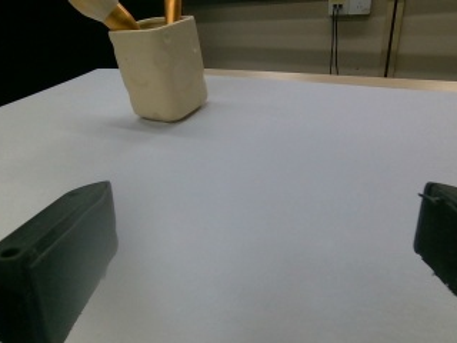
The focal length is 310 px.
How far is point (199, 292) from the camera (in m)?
0.177
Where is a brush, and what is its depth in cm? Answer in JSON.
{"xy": [122, 20], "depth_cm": 34.2}
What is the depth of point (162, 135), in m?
0.356
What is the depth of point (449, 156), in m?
0.254
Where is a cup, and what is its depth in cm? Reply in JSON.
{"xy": [157, 52], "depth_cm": 32.7}
